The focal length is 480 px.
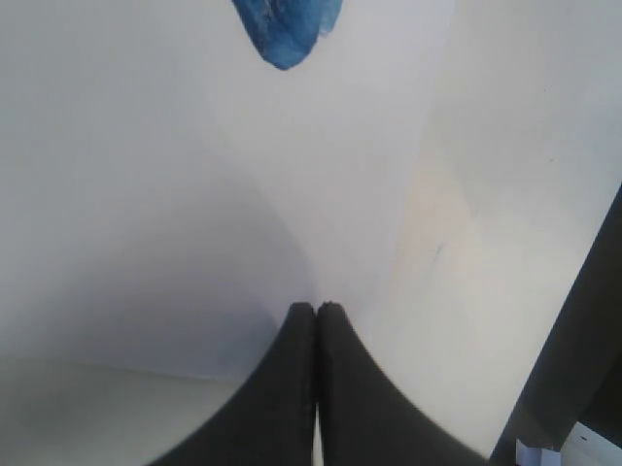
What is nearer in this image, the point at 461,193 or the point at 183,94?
the point at 183,94

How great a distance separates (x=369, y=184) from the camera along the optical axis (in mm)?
142

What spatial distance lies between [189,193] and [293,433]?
0.187 ft

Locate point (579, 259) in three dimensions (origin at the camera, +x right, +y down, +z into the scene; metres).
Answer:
(0.136, 0.024, 0.243)

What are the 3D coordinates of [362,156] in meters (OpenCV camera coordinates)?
(0.015, -0.016, 0.140)

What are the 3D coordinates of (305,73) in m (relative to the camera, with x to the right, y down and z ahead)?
(-0.001, -0.036, 0.126)

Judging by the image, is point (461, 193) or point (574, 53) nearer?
point (461, 193)

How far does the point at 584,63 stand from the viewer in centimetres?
24.5

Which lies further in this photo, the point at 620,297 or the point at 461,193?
the point at 620,297

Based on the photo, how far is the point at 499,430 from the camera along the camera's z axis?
0.196 meters

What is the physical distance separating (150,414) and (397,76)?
0.115 m

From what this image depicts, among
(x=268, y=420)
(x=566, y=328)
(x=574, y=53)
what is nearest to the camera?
(x=268, y=420)

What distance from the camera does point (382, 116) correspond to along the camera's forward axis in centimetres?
14.6

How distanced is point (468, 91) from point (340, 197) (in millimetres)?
76

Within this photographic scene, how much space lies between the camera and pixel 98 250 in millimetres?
93

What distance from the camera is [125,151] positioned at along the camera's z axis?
96 millimetres

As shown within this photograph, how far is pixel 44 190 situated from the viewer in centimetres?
8.7

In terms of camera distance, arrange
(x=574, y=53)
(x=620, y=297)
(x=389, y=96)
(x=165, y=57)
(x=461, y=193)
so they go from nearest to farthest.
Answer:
(x=165, y=57), (x=389, y=96), (x=461, y=193), (x=574, y=53), (x=620, y=297)

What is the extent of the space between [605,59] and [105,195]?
0.276m

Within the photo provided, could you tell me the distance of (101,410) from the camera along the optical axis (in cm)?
9.4

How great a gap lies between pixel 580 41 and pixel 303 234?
20.2cm

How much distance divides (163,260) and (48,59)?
0.044 m

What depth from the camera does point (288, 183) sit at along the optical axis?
0.122 meters
